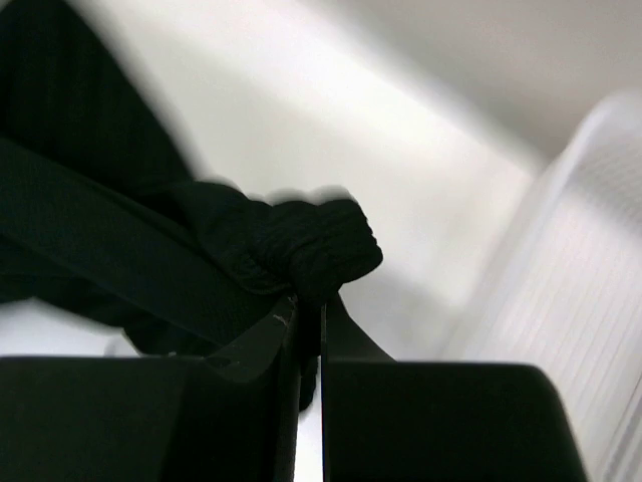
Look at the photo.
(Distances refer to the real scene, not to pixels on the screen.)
Euclidean the spot at pixel [612, 346]–the spot at pixel [335, 339]	475 millimeters.
Euclidean the spot at pixel [388, 110]–the spot at pixel [114, 36]	273 millimeters.
Euclidean the spot at pixel [485, 215]–the spot at pixel [600, 19]	192 millimeters.
farther target (the spot at pixel [360, 225], the spot at pixel [335, 339])	The spot at pixel [360, 225].
closer one (the spot at pixel [485, 215], the spot at pixel [600, 19])	The spot at pixel [600, 19].
depth reading for the spot at pixel [114, 36]	366 millimeters.
depth of the spot at pixel [612, 346]	432 millimeters.
